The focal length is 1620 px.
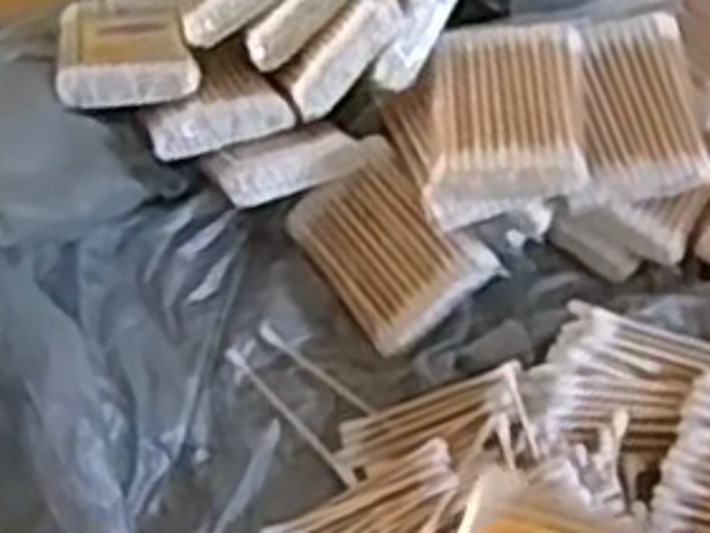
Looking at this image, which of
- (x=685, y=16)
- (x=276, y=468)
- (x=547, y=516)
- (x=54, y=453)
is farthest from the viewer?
(x=685, y=16)

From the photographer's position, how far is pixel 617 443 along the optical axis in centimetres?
60.6

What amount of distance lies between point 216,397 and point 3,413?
8.5cm

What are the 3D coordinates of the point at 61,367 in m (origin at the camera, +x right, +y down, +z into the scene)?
(-0.104, 0.036, 0.573)

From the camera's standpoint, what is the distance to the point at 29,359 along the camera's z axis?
57.3 centimetres

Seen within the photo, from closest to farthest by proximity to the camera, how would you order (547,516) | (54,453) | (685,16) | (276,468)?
(547,516), (54,453), (276,468), (685,16)

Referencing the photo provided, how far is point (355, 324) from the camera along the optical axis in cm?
64.9

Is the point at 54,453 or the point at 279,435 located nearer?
the point at 54,453

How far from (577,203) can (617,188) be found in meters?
0.016

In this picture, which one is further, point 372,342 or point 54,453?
point 372,342

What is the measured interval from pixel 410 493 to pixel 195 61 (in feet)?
0.627

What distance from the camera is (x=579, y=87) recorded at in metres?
0.642

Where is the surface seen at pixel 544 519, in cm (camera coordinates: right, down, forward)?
(5.3, 7.1, 46.9)

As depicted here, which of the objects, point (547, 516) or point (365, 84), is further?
point (365, 84)

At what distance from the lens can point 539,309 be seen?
65.5 cm

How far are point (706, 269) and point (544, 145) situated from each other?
98mm

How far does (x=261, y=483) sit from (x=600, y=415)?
127 mm

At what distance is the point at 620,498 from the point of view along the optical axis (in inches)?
23.90

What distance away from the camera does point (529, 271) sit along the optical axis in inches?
26.20

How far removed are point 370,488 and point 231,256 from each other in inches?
4.63

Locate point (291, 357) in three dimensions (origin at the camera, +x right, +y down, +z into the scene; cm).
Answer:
(-2.5, 3.6, 63.9)

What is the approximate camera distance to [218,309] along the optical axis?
0.645 m

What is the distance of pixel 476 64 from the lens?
2.103 feet
